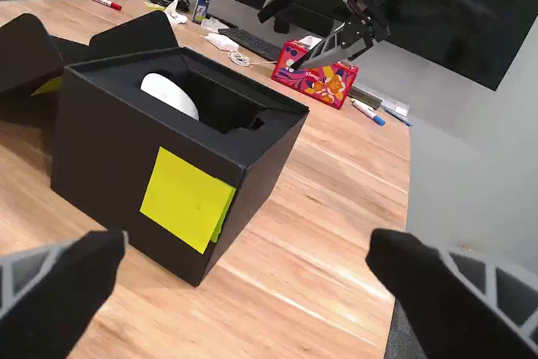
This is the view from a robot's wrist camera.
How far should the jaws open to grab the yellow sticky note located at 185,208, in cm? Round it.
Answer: 8 centimetres
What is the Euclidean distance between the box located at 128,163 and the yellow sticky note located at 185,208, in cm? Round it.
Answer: 7 centimetres
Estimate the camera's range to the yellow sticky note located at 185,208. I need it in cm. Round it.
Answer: 36 centimetres
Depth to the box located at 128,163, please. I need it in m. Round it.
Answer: 0.36 metres
